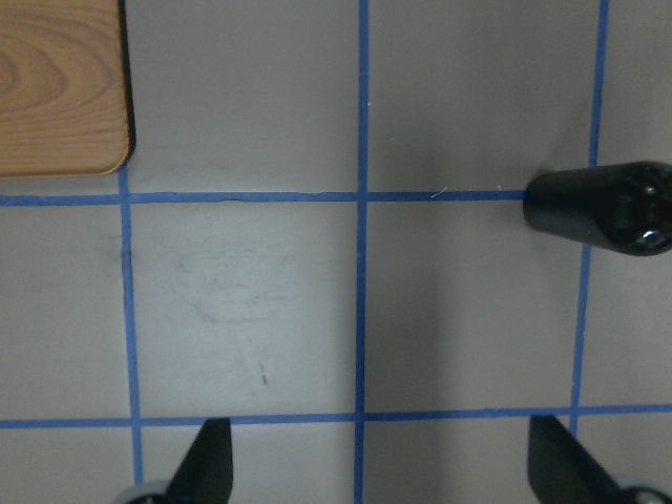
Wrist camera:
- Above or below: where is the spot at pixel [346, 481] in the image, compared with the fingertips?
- below
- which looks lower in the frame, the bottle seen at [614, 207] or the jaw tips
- the jaw tips
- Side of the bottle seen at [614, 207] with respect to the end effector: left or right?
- right
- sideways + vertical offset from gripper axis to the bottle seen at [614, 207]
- 19.1 cm right, 7.0 cm up
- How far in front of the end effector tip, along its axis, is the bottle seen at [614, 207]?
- 20.5 cm
